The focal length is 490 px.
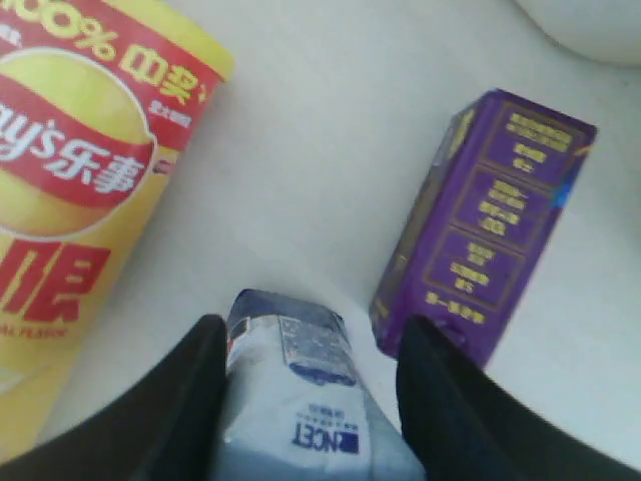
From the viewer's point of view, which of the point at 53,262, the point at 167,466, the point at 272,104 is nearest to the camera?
the point at 167,466

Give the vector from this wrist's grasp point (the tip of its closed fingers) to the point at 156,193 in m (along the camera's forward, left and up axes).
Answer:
(0.035, 0.050, 0.040)

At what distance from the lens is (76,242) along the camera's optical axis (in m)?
0.139

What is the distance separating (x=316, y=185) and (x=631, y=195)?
12.4 cm

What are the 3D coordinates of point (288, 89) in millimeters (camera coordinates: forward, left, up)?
(195, 12, 51)

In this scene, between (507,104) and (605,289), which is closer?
(507,104)

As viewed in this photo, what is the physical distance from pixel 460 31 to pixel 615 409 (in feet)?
0.539

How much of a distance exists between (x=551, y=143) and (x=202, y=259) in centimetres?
13.3

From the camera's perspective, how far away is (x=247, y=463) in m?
0.079

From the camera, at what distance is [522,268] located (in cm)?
14.8

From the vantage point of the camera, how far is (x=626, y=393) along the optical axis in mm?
202

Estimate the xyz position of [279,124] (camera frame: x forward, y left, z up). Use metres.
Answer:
(0.196, 0.016, 0.038)

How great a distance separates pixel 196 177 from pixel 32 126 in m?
0.075

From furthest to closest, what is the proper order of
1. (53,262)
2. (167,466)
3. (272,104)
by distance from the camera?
(272,104), (53,262), (167,466)

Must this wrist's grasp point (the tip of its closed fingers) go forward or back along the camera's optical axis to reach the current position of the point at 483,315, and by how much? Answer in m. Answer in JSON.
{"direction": "forward", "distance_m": 0.029}

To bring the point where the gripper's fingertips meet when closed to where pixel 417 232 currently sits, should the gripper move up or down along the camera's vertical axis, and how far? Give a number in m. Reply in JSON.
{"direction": "up", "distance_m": 0.028}

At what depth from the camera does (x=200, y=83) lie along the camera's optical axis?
0.144m

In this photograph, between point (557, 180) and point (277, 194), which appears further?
point (277, 194)

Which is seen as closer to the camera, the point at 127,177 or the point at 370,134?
the point at 127,177

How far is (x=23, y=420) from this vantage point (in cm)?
15.8

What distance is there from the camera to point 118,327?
201mm

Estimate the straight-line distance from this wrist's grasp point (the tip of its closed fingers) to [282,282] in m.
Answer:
0.081

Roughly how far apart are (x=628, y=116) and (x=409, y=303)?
4.83 inches

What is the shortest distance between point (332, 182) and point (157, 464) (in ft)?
0.456

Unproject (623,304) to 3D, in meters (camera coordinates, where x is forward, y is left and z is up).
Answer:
(0.200, -0.122, -0.034)

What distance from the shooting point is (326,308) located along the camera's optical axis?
0.195m

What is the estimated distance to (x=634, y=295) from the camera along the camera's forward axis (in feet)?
0.655
